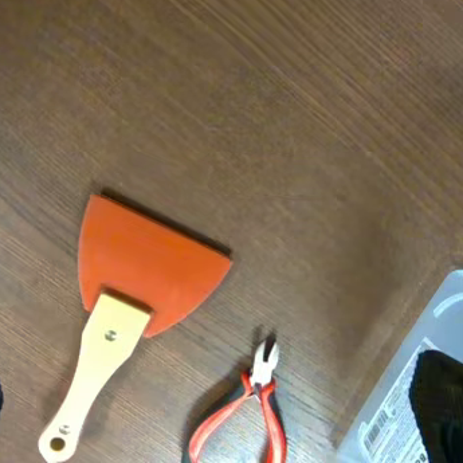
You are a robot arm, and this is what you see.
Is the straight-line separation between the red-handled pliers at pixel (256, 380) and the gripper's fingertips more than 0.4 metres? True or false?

false

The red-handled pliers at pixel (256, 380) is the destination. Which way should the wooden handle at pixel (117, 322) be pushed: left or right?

right

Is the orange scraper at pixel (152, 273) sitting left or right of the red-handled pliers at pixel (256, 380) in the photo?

left

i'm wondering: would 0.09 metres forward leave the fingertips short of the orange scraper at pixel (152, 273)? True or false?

true

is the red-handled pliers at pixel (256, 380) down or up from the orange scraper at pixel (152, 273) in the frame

down

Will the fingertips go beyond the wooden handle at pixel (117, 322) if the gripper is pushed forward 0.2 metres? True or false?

true

